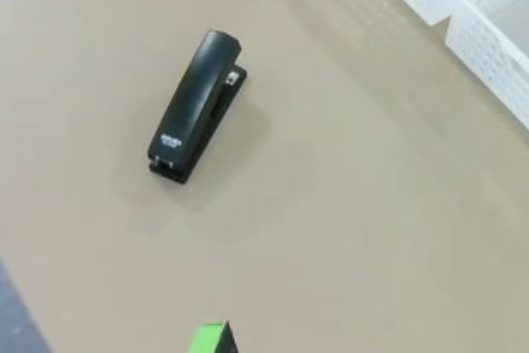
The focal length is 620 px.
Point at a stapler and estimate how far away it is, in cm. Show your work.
Pixel: (197, 105)
Edge pixels: (162, 175), (234, 38)
Size in the image = √((234 - 162)² + (175 - 38)²) = 155 px
Physical size ≈ 12.1 cm
Distance from the camera = focal length × physical size / size in the image = 620 × 12.1 / 155 = 48.4 cm
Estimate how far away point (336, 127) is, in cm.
52.6
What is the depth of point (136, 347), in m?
0.41
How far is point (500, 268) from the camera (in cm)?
48.5
